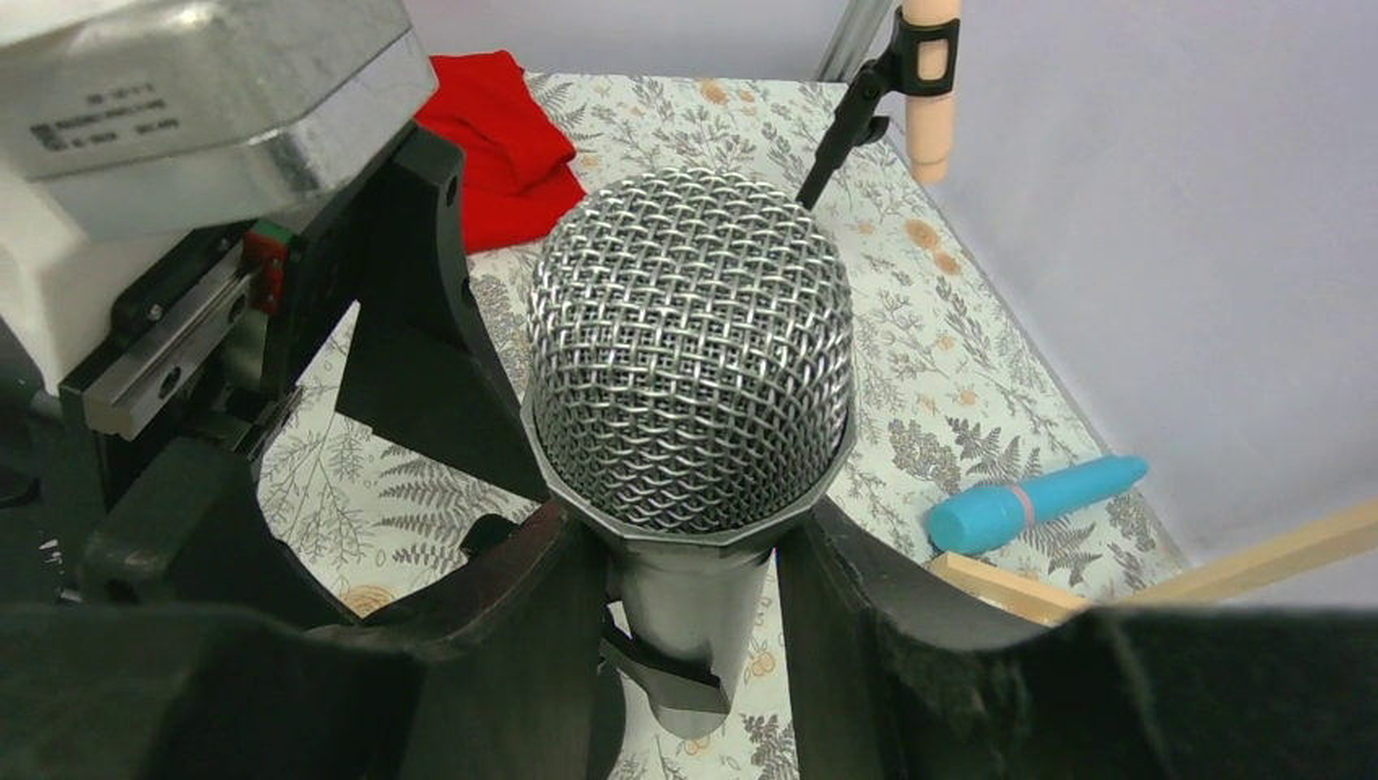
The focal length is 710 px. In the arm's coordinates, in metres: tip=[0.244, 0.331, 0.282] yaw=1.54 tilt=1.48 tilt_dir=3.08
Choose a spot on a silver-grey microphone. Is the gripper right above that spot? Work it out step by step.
Silver-grey microphone: pixel (686, 405)
Spot straight below the gripper: (691, 484)
Gap right in the image ≈ -0.017 m
Gap up in the image ≈ -0.023 m (measured parallel to the ground, though from here the point appears above the landing spot)
Image right, in the arm's axes = (cos(yaw), sin(yaw)) = (cos(1.54), sin(1.54)) = (0.031, 1.000)
Image up, in the arm's axes = (-sin(yaw), cos(yaw)) = (-1.000, 0.031)
Move = gap right · image right + gap up · image up = -0.017 · (0.031, 1.000) + (-0.023) · (-1.000, 0.031) = (0.022, -0.018) m
New position = tip + move = (0.244, 0.331) + (0.022, -0.018) = (0.266, 0.313) m
Distance to move = √(0.022² + (-0.018)²) = 0.028 m
Lined up (within 0.02 m)? 0.028 ≥ 0.02, so no
